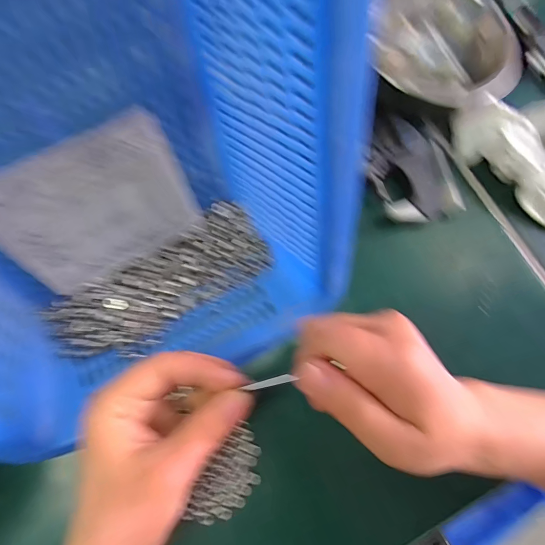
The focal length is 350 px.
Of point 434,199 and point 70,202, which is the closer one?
point 70,202

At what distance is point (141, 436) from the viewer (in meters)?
0.159

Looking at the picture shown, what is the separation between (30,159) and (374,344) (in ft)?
0.624

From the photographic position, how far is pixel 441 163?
0.961 ft

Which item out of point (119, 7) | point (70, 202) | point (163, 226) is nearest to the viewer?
point (119, 7)

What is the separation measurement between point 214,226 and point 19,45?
14.3 centimetres

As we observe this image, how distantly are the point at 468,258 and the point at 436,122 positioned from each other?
12.1 cm

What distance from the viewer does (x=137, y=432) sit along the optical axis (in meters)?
0.159

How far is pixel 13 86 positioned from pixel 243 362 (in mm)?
196

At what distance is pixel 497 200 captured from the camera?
0.987 feet

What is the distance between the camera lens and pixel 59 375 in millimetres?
221

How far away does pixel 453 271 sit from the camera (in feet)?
0.926

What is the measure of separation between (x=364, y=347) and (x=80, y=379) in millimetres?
188

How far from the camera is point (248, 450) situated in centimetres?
23.0

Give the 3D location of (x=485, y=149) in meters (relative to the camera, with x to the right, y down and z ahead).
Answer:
(0.167, -0.097, 0.297)

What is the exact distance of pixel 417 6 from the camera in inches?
11.78

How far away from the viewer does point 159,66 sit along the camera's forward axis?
0.177 m

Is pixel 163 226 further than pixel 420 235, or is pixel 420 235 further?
pixel 420 235

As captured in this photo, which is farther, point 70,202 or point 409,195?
point 409,195

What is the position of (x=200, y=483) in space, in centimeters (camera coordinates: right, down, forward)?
(-4.8, 13.9, 22.1)

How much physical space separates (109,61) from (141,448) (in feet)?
0.598

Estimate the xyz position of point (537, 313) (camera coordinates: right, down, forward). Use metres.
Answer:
(0.198, 0.032, 0.279)

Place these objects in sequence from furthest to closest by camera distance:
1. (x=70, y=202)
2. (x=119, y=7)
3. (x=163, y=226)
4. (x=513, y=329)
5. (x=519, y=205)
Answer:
1. (x=519, y=205)
2. (x=513, y=329)
3. (x=163, y=226)
4. (x=70, y=202)
5. (x=119, y=7)
